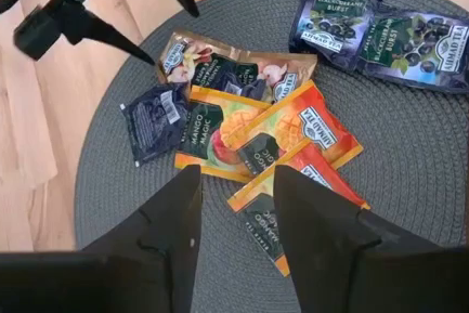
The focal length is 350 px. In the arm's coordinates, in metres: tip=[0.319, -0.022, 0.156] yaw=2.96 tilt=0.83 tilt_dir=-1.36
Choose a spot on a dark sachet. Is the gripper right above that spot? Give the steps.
Dark sachet: pixel (156, 113)
Going straight down, the gripper lands at: (310, 227)
Offset right in the picture ≈ -0.126 m
Offset up in the picture ≈ 0.103 m
Picture right, in the arm's axes = (cos(yaw), sin(yaw)) = (cos(2.96), sin(2.96)) = (-0.984, 0.181)
Picture up, in the arm's axes = (-sin(yaw), cos(yaw)) = (-0.181, -0.984)
Move = offset right × picture right + offset up × picture up = -0.126 × (-0.984, 0.181) + 0.103 × (-0.181, -0.984) = (0.105, -0.124) m
Goal = tip + move = (0.319, -0.022) + (0.105, -0.124) = (0.424, -0.146) m
Length of the move = √(0.105² + (-0.124)²) = 0.162 m
Lined up (within 0.02 m)? 0.162 ≥ 0.02, so no
